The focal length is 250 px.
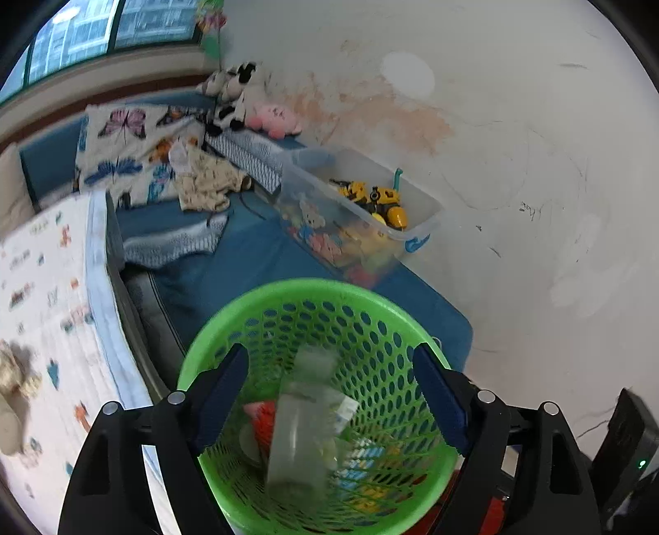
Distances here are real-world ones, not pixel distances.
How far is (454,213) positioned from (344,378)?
0.59 metres

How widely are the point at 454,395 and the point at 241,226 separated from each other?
2.613 feet

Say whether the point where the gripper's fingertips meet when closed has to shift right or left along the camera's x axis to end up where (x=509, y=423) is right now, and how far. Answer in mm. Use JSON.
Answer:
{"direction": "right", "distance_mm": 57}

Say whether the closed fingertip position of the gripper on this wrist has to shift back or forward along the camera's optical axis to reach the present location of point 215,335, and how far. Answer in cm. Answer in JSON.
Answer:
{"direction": "forward", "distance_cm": 6.9}

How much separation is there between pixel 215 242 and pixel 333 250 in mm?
340

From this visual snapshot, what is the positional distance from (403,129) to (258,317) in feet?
2.38

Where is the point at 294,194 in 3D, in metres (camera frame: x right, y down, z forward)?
(-0.097, -0.245, 0.690)

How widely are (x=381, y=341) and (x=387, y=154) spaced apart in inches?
26.43

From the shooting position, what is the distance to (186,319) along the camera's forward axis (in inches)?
20.15

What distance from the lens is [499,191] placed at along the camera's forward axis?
0.56m

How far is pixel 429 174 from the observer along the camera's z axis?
683mm

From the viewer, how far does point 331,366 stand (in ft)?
1.19

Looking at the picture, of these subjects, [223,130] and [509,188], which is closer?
[509,188]

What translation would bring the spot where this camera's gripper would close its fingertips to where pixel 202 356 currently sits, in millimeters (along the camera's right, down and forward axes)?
(-103, 28, 52)

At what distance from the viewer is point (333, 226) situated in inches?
25.29

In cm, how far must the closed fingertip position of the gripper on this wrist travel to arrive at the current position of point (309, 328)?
19.0

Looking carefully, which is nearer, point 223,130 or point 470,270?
point 470,270

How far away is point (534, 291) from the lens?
587mm

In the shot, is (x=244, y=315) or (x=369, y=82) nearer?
(x=244, y=315)

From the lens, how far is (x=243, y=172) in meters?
0.87

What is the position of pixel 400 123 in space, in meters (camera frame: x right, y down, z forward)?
(0.225, -0.492, 0.665)

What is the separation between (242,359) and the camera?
0.345 feet

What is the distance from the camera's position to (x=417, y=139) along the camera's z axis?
0.66 meters

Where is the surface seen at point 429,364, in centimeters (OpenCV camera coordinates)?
(4.2, 3.5, 9.6)

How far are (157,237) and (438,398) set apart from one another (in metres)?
0.82

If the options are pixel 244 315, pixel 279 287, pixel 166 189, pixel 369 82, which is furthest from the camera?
pixel 166 189

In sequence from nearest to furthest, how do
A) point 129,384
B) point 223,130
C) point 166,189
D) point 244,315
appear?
point 129,384, point 244,315, point 166,189, point 223,130
